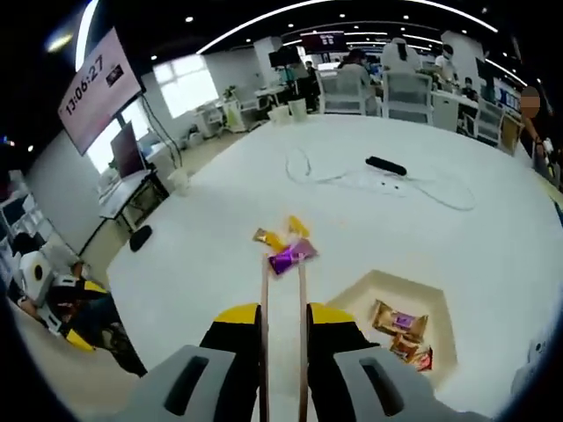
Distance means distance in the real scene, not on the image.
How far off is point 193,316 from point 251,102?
11.823ft

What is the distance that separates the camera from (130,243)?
1.425 ft

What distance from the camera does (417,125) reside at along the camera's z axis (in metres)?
0.609

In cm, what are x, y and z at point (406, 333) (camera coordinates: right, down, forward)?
(15.3, 14.5, 16.1)

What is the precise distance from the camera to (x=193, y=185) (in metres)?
0.618

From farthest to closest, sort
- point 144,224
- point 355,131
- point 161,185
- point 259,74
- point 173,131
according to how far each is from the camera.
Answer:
point 259,74
point 173,131
point 161,185
point 355,131
point 144,224

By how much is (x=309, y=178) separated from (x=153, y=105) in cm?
485.7

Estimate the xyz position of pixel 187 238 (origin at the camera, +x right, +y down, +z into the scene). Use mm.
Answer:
(-239, 53, 418)

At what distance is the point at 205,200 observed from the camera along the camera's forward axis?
1.716 ft

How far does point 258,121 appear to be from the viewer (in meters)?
3.505

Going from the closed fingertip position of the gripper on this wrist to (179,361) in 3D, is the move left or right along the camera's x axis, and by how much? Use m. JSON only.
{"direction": "left", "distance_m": 0.048}

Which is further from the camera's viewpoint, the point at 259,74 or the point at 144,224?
the point at 259,74

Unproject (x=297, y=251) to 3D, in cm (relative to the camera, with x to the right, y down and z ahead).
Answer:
(2.3, 5.6, 30.1)

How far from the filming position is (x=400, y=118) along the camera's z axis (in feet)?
4.083

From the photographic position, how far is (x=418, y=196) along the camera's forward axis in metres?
0.335

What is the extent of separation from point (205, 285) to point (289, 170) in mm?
376

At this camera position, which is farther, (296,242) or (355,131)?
(355,131)

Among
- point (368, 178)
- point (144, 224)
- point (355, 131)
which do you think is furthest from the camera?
point (355, 131)

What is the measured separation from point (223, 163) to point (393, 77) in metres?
1.521

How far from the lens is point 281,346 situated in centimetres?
21.1

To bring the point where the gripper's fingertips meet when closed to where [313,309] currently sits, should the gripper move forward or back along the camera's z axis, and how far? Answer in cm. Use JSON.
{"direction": "back", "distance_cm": 3.0}

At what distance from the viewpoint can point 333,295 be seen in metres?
0.249

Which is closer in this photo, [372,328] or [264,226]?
[372,328]

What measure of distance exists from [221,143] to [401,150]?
11.533ft

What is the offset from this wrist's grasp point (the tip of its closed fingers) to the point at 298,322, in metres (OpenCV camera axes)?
(0.009, 0.092, 0.105)

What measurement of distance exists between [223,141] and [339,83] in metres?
2.622

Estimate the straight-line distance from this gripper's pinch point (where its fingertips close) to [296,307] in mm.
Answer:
144
